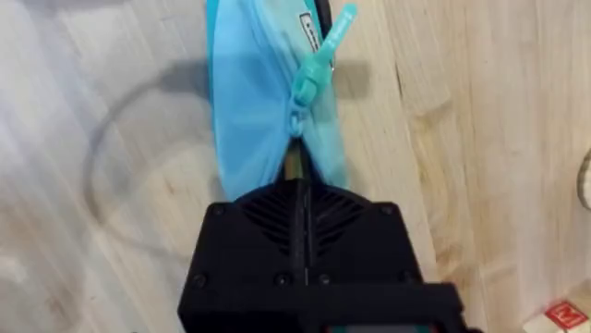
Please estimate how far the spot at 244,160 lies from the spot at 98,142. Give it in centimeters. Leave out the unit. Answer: 13.0
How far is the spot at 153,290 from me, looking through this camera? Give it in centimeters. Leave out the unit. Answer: 29.8
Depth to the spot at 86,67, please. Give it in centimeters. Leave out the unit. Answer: 24.2
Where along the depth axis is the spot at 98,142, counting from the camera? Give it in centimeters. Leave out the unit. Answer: 25.6
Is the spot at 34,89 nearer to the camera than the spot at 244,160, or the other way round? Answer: spot at 244,160
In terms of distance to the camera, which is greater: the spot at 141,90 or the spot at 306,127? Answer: spot at 141,90
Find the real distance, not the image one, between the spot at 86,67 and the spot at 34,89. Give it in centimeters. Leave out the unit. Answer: 3.9
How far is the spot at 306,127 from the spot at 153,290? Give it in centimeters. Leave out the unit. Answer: 21.6
